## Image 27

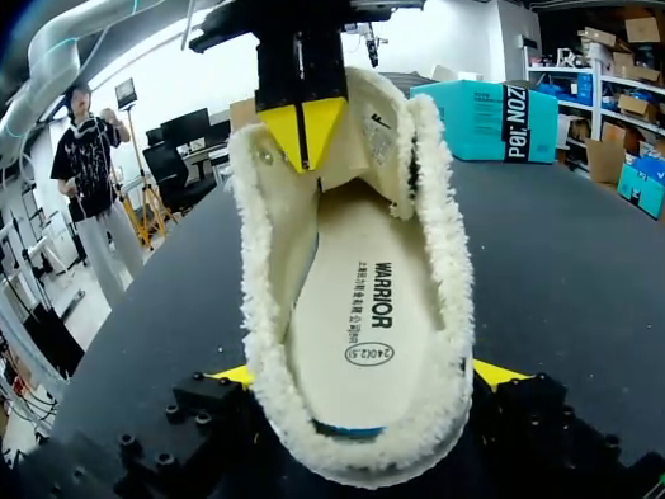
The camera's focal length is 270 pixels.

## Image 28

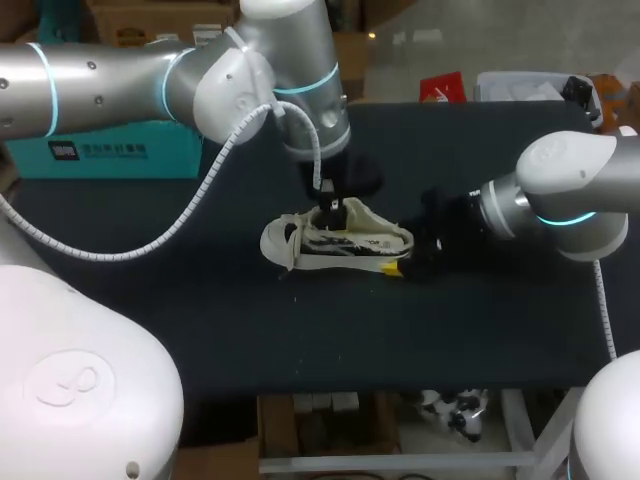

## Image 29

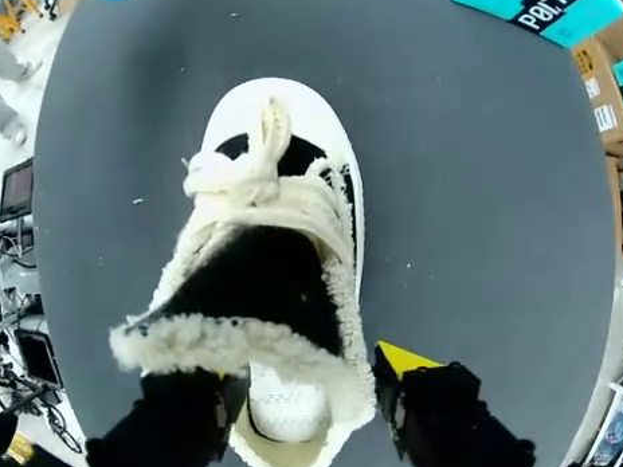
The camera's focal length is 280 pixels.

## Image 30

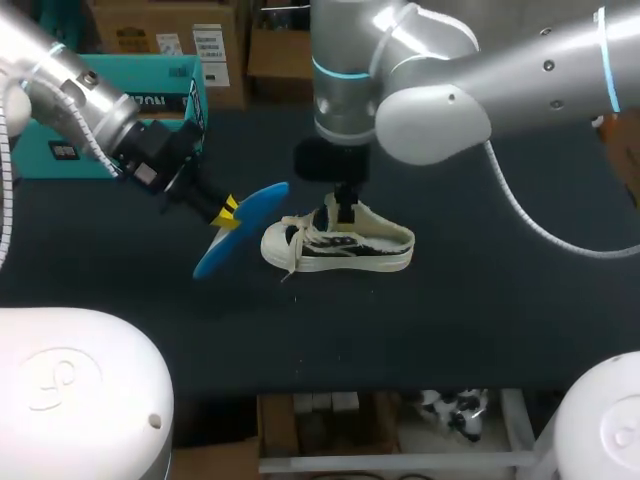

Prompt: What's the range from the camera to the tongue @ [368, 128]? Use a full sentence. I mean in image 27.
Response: The depth of the tongue @ [368, 128] is 5.3 inches.

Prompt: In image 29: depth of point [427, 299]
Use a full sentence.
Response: From where the picture was taken, point [427, 299] is about 7.5 inches away.

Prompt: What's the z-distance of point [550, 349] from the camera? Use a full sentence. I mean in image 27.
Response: The z-distance from the camera to point [550, 349] is 3.6 inches.

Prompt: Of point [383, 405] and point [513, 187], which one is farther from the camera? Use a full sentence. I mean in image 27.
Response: Between point [513, 187] and point [383, 405], the object deeper in the scene is point [513, 187].

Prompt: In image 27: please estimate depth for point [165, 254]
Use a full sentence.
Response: Along the camera's viewing axis, point [165, 254] is 10.4 inches out.

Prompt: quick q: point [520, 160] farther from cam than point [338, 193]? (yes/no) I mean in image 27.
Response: Yes.

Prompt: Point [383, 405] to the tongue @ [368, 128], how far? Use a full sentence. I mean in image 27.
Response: The 3D distance between point [383, 405] and the tongue @ [368, 128] comes to 5.2 inches.

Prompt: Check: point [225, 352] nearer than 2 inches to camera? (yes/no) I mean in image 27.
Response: No.

